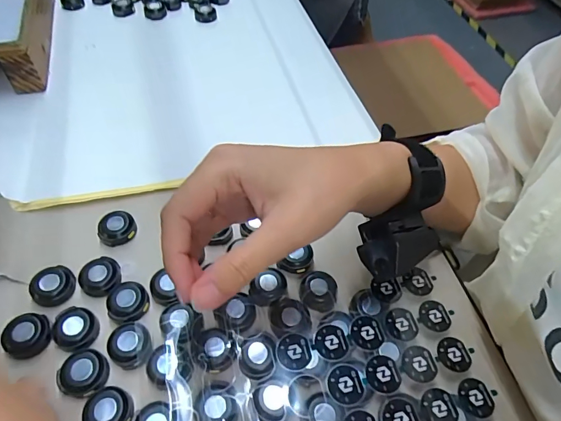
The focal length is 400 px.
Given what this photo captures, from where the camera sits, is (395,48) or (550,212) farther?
(395,48)

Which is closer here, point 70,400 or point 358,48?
point 70,400

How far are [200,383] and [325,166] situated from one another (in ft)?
0.540

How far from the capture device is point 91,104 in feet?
1.980

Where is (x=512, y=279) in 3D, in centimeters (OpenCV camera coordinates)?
(13.8, 4.1, 23.7)

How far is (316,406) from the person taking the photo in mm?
259

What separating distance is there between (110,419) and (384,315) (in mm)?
197

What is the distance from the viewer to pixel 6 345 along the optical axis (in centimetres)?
27.1

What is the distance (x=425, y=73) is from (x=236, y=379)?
2.929 feet

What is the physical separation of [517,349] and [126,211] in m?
0.331

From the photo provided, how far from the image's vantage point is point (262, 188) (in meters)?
0.211

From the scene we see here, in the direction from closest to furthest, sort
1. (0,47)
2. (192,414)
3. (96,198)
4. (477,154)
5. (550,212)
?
(550,212) < (192,414) < (477,154) < (96,198) < (0,47)

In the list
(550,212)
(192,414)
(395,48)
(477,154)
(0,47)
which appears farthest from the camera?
(395,48)

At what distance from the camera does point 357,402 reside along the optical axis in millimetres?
260

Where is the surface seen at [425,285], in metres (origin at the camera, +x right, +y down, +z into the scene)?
(0.114, 0.059, 0.311)

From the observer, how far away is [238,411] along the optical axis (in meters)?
0.256

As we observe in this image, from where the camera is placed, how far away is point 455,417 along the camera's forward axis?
0.844 feet

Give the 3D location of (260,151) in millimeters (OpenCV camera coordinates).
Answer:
(-11, -32, 217)

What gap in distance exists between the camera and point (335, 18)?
0.920 meters

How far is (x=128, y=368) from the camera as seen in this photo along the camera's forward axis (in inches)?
10.89

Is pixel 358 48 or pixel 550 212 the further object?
pixel 358 48

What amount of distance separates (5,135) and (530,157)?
0.673 meters

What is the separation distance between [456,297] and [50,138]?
61.4 centimetres
